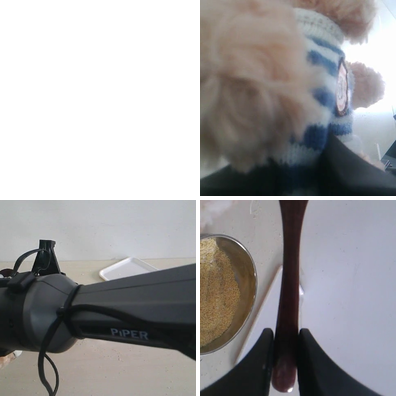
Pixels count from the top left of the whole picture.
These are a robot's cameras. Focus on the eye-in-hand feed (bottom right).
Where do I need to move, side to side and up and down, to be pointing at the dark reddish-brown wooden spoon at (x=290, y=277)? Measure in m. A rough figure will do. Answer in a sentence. For the TCP to aim directly at the dark reddish-brown wooden spoon at (x=290, y=277), the required in-plane correction is 0.00 metres right and 0.04 metres up.
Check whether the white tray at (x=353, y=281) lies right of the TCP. Yes.
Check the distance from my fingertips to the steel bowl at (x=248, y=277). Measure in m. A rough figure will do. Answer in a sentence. The steel bowl at (x=248, y=277) sits 0.18 metres from the gripper's fingertips.
